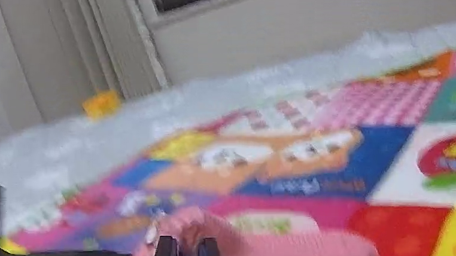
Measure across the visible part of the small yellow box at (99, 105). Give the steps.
Physical size ≈ 13.1 cm
Endpoints: (85, 113), (118, 96)
Size in the image = √((118 - 85)² + (113 - 96)²) = 37 px
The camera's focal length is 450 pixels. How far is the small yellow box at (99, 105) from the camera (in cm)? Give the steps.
Depth = focal length · physical size / size in the image = 450 · 13.1 / 37 = 159.3 cm
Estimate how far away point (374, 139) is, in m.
0.561
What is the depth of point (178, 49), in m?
2.461
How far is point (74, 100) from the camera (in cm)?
251.8
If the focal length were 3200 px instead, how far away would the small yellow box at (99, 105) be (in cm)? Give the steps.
Depth = focal length · physical size / size in the image = 3200 · 13.1 / 37 = 1133.0 cm
